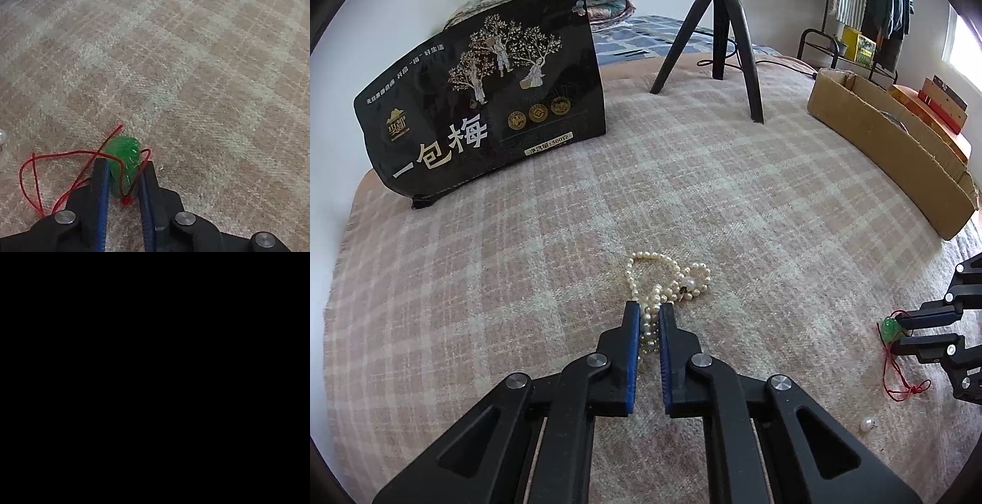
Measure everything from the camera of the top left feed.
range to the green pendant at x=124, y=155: 12.4 cm
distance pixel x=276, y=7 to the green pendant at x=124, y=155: 17.4 cm
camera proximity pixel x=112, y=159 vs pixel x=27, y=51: Pixel x=112, y=159
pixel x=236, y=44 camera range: 16.4 cm
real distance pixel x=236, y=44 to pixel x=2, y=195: 16.5 cm
